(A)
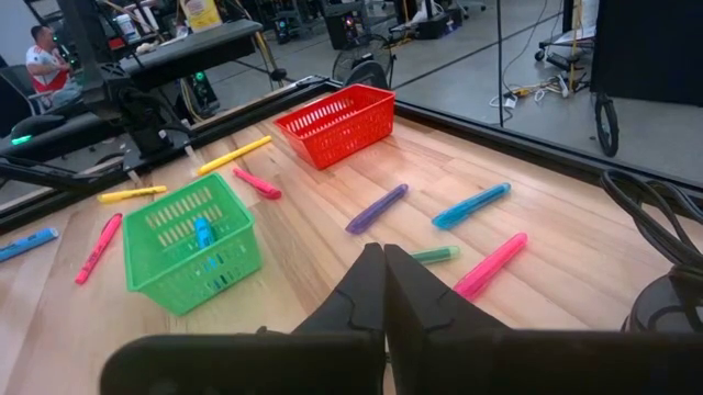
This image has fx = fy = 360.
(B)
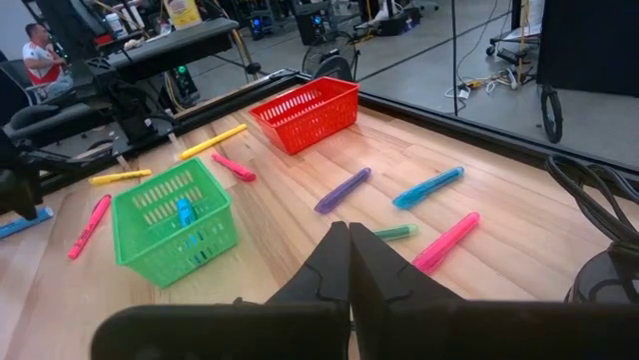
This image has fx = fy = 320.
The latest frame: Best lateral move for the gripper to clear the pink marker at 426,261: left.
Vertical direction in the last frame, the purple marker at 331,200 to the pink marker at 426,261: down.
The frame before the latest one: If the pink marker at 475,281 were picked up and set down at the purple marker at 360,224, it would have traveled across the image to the left.
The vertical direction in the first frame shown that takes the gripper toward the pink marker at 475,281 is down.
